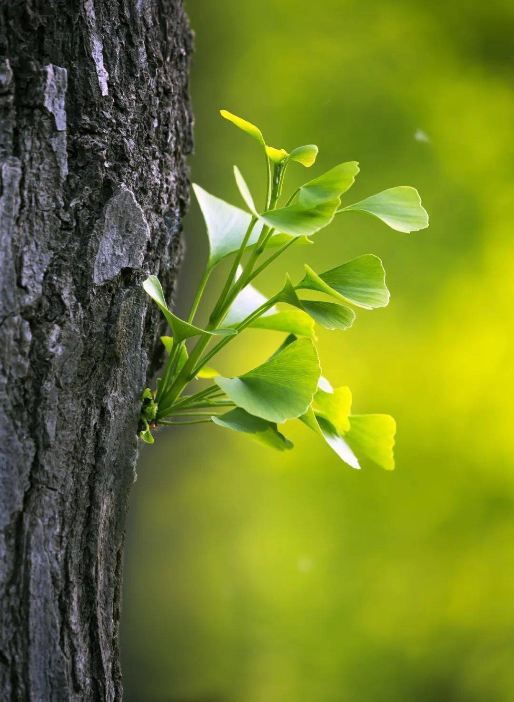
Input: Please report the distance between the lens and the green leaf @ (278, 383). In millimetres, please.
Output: 313 mm
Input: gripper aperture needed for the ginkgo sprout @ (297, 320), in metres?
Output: 0.108 m
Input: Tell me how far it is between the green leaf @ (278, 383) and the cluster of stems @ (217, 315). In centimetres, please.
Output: 5.5 cm
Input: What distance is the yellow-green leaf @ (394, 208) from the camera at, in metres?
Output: 0.327 m
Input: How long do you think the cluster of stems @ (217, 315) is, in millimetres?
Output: 131 mm
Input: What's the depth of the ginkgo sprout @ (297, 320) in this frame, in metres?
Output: 0.351 m
